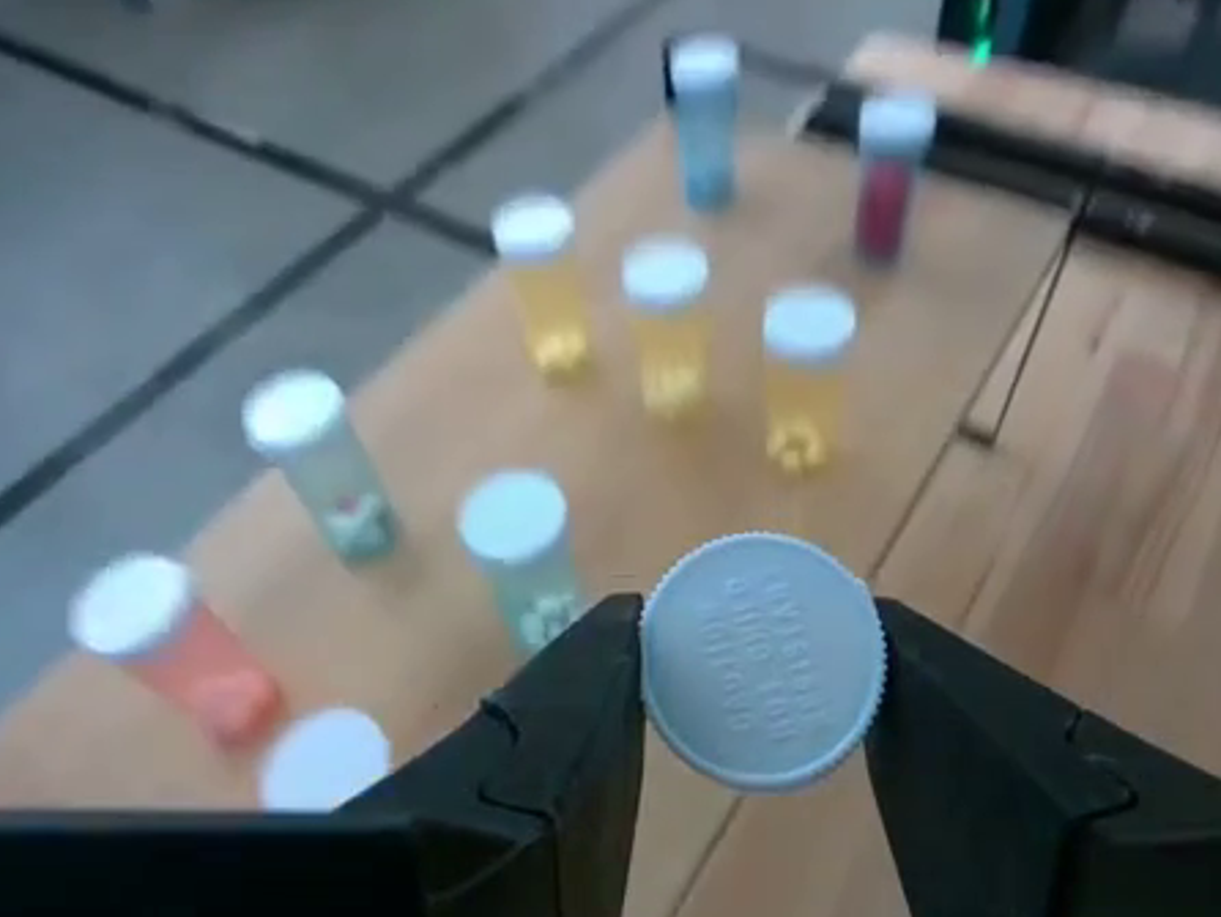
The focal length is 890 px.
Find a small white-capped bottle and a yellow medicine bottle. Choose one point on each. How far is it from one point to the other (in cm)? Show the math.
Small white-capped bottle: pixel (305, 439), depth: about 23.9 cm
Yellow medicine bottle: pixel (808, 313), depth: about 25.4 cm
Difference across the image: about 14.3 cm
Depth difference = 25.4 - 23.9 = 1.5 cm
Total distance = sqrt(difference across the image^2 + depth difference^2) = sqrt(14.3^2 + 1.5^2) = 14.4 cm
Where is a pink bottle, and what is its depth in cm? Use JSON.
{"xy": [146, 625], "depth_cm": 20.7}
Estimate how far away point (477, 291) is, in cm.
35.8
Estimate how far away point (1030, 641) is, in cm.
41.0
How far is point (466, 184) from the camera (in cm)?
203.8
